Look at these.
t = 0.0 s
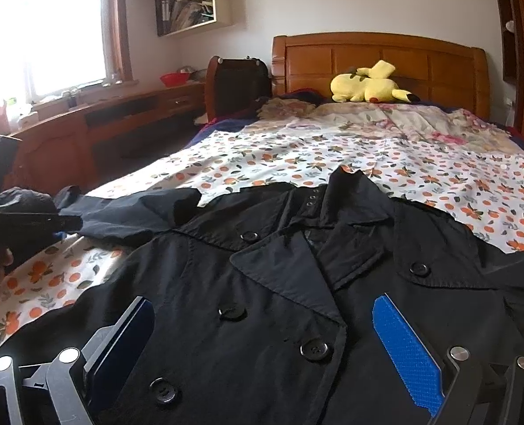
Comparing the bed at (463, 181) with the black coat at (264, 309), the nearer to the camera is the black coat.
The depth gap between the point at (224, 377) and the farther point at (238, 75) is 3.8 feet.
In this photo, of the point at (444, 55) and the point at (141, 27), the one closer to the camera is the point at (444, 55).
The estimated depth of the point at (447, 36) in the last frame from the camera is 4.0 feet.
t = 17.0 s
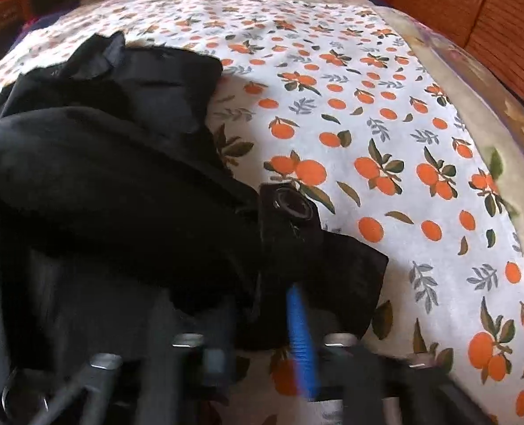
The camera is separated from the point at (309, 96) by 0.9 feet.
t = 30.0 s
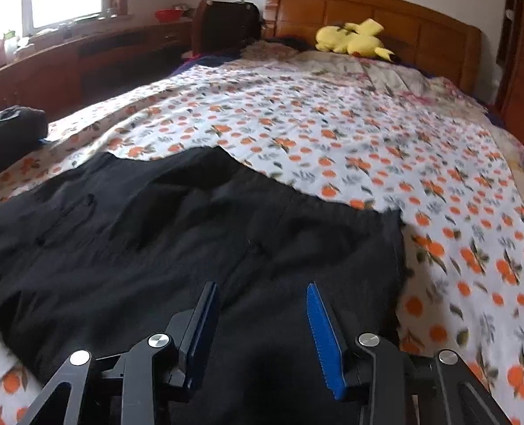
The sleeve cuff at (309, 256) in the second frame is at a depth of 0.4 feet.
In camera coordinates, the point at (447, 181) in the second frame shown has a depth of 0.7 feet.
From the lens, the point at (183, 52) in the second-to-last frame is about 1.0 feet away.
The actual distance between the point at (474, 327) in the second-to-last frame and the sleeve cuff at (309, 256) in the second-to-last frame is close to 0.5 feet.
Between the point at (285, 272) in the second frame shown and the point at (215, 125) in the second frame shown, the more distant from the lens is the point at (215, 125) in the second frame shown.
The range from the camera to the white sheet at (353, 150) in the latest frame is 1.6 feet.
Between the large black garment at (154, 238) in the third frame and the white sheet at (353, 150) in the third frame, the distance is 1.3 feet.
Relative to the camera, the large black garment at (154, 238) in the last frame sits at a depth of 0.8 feet.
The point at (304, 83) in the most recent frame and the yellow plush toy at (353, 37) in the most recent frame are 2.7 feet apart.
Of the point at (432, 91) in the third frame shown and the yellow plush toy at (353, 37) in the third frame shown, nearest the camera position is the point at (432, 91) in the third frame shown.
